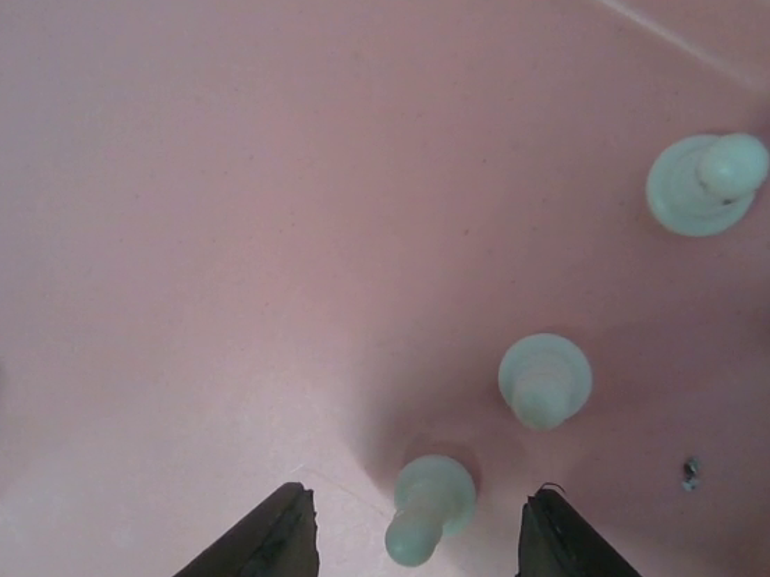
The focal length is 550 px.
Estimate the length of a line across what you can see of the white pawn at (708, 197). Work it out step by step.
Actual size ≈ 1.6 cm
Opposite edges: (708, 135), (708, 234)
Size in pixels = 234 - 135 = 99 px
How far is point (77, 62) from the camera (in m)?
0.12
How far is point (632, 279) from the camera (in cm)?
9.4
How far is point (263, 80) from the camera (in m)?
0.11
